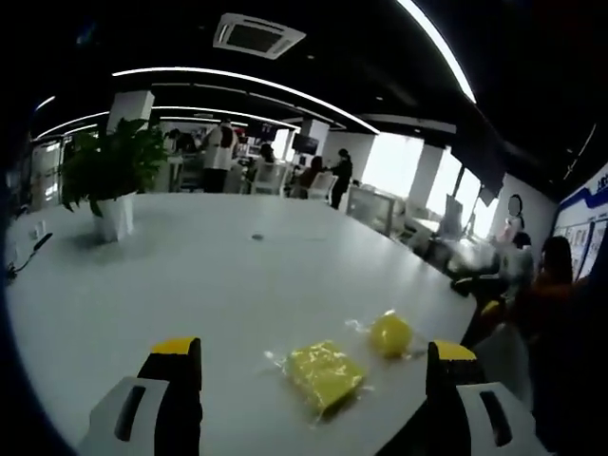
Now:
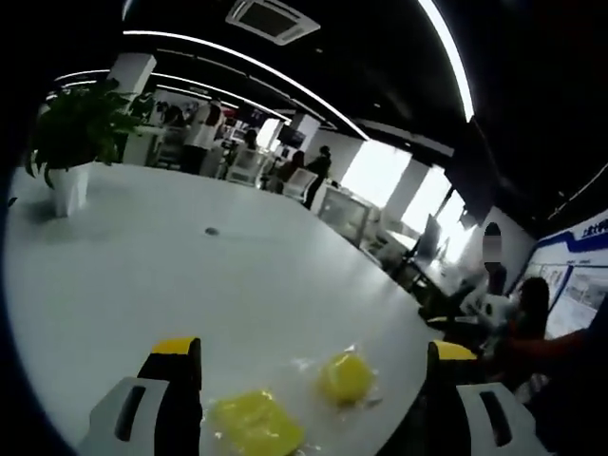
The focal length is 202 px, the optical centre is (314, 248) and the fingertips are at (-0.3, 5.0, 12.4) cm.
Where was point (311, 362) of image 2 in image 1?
[360, 324]
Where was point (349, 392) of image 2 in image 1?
[395, 344]
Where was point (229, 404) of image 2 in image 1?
[302, 351]
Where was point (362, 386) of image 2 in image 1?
[406, 338]
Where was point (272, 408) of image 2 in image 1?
[337, 353]
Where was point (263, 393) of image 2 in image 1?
[327, 341]
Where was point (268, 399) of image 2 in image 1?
[332, 346]
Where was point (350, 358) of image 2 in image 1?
[393, 318]
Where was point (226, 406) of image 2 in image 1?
[299, 353]
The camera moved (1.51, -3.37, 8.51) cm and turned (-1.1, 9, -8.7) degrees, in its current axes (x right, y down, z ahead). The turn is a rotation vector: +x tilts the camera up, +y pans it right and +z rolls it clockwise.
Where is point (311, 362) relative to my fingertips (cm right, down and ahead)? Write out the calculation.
In image 1: (360, 324)
Lens distortion: too large to triangulate
Depth by eye ≈ 29.3 cm
Right of the camera ≈ -0.4 cm
Down from the camera ≈ 18.7 cm
From the fingertips = (right, down, depth) - fingertips = (-0.4, 18.7, 29.3) - (-0.3, 5.0, 12.4) = (-0.1, 13.7, 16.9) cm
Is that point where the fingertips would close? no
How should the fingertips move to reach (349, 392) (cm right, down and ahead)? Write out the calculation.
In image 1: (395, 344)
Lens distortion: too large to triangulate
Depth by eye ≈ 22.5 cm
Right of the camera ≈ 4.9 cm
Down from the camera ≈ 20.1 cm
From the fingertips = (right, down, depth) - fingertips = (4.9, 20.1, 22.5) - (-0.3, 5.0, 12.4) = (5.2, 15.1, 10.1) cm
Is that point where the fingertips would close? no
